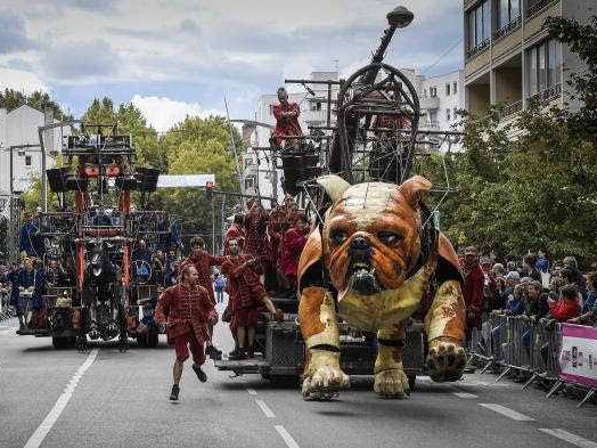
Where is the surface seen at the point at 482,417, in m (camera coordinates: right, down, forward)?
(2.23, 2.35, 15.51)

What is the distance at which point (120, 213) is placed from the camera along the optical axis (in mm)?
27366

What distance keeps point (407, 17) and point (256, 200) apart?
7164 mm

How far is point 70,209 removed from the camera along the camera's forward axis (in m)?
28.2

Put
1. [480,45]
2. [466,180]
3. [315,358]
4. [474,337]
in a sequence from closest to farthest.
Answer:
1. [315,358]
2. [474,337]
3. [466,180]
4. [480,45]

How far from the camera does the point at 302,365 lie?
60.7 feet

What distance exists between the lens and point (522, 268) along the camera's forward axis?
2781 cm

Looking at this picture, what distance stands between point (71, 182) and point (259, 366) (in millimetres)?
10984

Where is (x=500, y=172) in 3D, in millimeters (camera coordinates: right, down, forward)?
(5745, -1457, 36373)

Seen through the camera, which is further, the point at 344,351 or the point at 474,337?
the point at 474,337

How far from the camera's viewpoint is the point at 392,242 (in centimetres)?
1318

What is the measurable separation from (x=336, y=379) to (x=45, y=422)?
3.49 meters

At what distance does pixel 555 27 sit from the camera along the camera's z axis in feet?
60.8

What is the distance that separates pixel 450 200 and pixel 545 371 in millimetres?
22137

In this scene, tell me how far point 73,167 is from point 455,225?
1353 centimetres

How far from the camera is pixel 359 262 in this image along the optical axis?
42.7 ft

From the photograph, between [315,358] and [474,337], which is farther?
[474,337]

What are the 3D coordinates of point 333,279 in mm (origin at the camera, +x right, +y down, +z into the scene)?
(365, 587, 13432)

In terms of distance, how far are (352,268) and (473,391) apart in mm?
6687

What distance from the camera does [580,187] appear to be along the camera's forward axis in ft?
96.4

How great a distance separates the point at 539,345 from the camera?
64.4 feet

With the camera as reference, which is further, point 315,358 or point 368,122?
point 368,122

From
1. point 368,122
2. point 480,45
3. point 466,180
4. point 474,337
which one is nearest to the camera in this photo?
point 368,122
